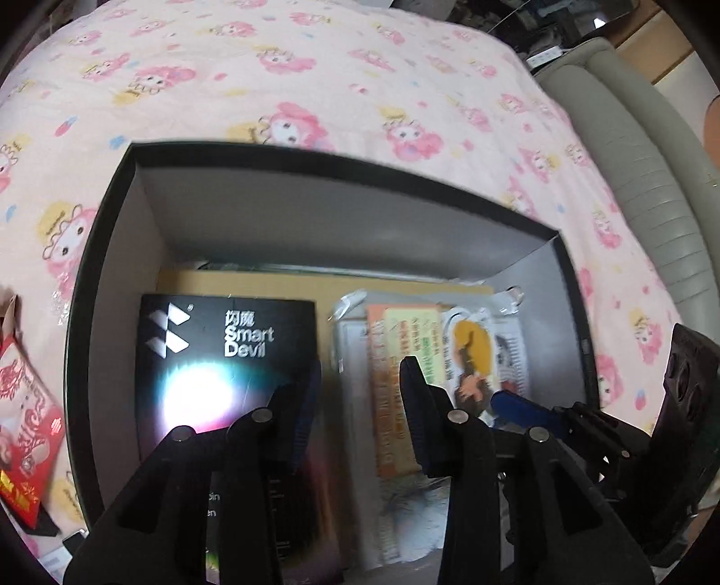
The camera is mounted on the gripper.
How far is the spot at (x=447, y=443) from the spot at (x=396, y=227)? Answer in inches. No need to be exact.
5 inches
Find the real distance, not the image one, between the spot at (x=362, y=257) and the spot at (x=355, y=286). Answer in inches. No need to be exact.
1 inch
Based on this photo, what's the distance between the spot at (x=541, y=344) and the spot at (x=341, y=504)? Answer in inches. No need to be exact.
8 inches
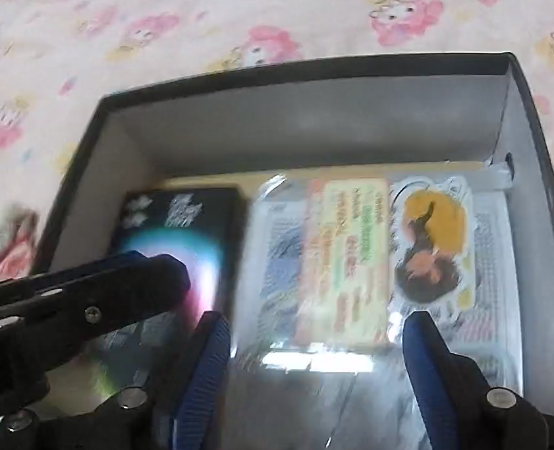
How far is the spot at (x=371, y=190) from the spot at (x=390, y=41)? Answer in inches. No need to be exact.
8 inches
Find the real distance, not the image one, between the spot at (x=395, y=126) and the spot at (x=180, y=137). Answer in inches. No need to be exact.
7 inches
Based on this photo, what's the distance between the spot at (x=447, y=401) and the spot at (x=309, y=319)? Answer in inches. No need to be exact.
6 inches
